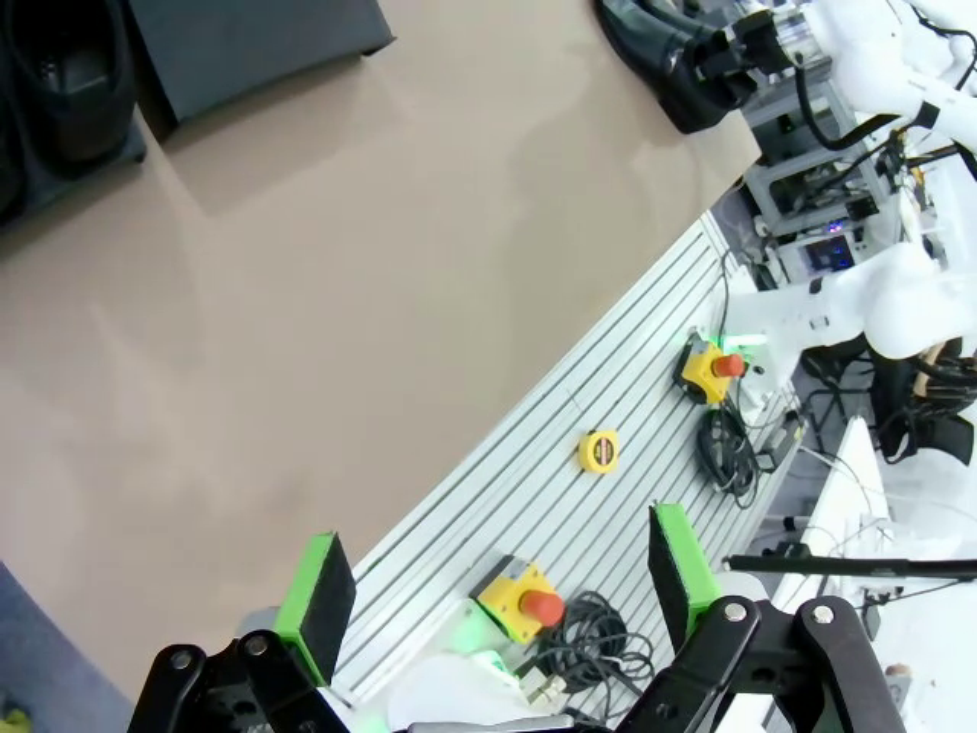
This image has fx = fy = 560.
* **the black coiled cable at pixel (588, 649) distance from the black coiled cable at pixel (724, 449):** 41.7 cm
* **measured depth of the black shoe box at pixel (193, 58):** 32.2 cm
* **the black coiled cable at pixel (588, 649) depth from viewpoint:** 69.5 cm
